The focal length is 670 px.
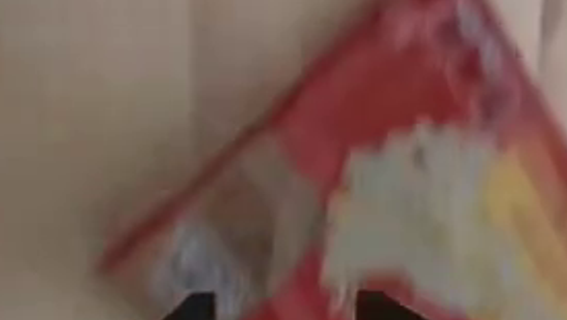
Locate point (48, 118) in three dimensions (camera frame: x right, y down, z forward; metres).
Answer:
(-0.045, -0.008, 0.126)

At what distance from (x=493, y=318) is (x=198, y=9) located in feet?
0.348

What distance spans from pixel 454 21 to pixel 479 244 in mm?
53

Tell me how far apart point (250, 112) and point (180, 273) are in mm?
37

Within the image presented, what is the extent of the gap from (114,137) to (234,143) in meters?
0.025

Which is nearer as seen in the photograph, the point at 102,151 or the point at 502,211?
the point at 102,151

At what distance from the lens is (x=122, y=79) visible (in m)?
0.131

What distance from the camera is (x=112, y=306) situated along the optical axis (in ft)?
0.435

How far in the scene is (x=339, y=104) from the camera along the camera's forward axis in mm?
141

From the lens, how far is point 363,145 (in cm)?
14.4

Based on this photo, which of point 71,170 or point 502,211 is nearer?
point 71,170

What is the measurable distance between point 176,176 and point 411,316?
0.200 feet

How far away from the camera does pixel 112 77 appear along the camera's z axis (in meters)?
0.130

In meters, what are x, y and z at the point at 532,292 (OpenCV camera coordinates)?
(0.062, 0.033, 0.171)

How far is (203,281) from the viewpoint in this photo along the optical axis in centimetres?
13.8

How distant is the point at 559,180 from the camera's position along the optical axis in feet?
0.555

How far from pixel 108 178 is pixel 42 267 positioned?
0.022m

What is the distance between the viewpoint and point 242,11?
140 millimetres

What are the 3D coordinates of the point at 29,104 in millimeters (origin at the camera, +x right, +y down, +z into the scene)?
(-48, -11, 124)

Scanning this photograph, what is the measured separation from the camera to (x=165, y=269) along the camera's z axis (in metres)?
0.137
